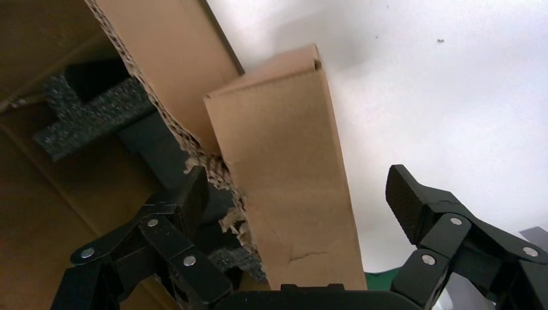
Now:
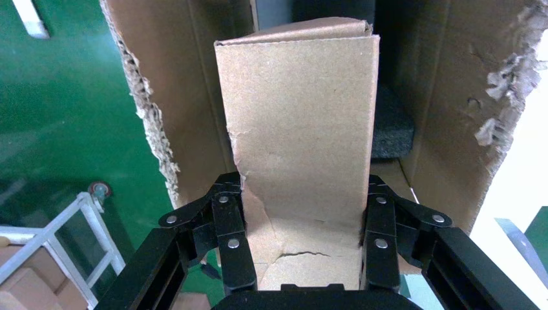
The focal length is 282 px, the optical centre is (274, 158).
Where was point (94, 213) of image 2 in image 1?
out of view
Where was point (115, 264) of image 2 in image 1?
out of view
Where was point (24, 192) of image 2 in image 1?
out of view
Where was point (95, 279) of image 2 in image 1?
out of view
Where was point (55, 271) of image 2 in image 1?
out of view
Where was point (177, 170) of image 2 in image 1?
out of view
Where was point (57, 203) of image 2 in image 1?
out of view
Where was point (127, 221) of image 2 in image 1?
out of view
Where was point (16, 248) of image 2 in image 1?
out of view
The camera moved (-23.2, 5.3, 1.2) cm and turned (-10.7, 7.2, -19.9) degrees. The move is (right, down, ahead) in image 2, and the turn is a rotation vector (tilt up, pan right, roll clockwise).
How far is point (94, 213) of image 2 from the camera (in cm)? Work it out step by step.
In image 1: out of view, so can't triangulate
Estimated depth ≈ 134.7 cm
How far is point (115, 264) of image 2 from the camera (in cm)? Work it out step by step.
In image 1: out of view, so can't triangulate
Estimated depth ≈ 156.2 cm
